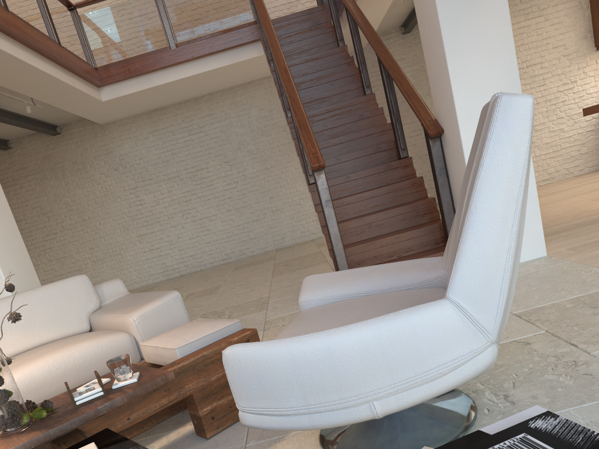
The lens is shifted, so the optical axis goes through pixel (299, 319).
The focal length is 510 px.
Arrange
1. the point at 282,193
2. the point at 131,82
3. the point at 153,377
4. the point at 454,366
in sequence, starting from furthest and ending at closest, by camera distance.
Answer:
the point at 282,193 → the point at 131,82 → the point at 153,377 → the point at 454,366

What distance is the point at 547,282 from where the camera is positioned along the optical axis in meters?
3.02

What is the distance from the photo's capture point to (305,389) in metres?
1.38

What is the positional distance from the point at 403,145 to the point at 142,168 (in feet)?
18.9

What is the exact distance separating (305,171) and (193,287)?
294 cm

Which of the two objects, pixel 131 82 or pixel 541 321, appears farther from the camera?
pixel 131 82

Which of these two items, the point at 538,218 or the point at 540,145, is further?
the point at 540,145

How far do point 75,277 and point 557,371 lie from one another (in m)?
2.97

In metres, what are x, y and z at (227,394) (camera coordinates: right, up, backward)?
(-0.32, -0.33, -2.23)

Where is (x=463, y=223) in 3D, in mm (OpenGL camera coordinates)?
(445, 260, -1382)

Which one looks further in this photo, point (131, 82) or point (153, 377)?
point (131, 82)

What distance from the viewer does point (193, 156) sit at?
8.97m

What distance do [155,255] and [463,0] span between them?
7197mm

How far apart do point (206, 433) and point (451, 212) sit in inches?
107

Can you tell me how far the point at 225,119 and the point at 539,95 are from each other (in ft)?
16.3

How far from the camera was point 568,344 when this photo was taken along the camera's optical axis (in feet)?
6.98

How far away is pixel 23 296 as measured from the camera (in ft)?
10.7

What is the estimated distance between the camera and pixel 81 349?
274cm

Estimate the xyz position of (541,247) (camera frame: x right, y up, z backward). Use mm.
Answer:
(1714, 510, -3613)

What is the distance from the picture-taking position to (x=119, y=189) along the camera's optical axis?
906 centimetres

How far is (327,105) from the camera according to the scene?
19.0ft

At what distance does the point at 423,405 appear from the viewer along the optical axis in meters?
1.81

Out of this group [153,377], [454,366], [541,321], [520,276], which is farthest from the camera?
[520,276]
